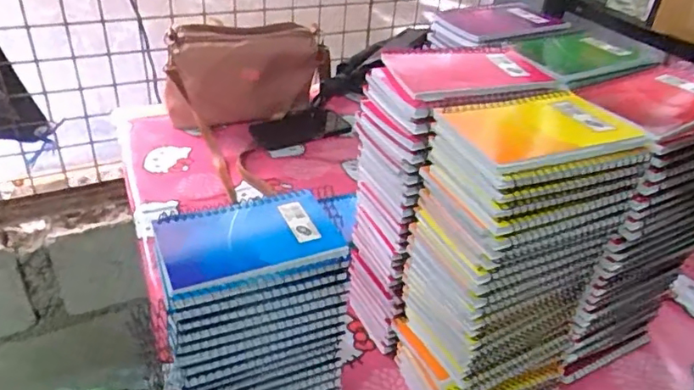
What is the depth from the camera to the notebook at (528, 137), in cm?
40.2
